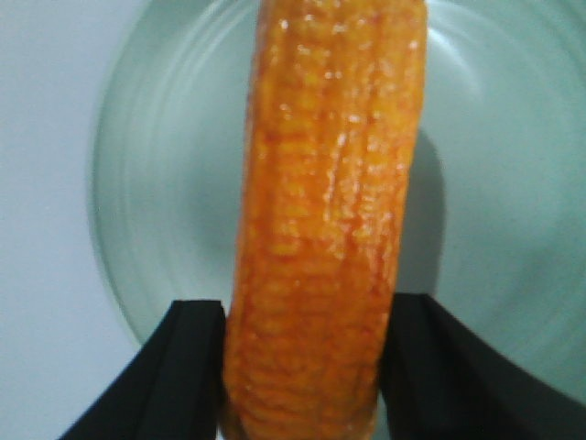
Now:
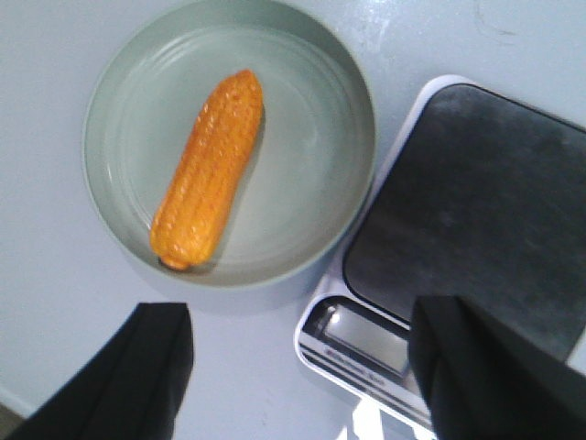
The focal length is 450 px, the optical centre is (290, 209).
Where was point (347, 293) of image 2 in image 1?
out of view
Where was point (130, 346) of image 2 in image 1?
on the gripper
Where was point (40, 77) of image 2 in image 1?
[31, 150]
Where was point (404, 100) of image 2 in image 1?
out of view
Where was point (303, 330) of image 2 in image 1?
out of view
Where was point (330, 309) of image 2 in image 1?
out of view
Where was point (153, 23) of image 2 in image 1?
out of view
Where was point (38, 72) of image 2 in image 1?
[27, 143]
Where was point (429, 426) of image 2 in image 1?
out of view
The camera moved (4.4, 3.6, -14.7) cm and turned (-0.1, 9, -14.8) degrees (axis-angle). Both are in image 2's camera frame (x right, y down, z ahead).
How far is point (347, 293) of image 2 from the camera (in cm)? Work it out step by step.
In image 1: out of view, so can't triangulate
Estimated depth ≈ 27.9 cm
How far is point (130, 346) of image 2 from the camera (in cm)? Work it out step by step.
In image 1: it moves with the camera, so can't triangulate
Estimated depth ≈ 9.4 cm
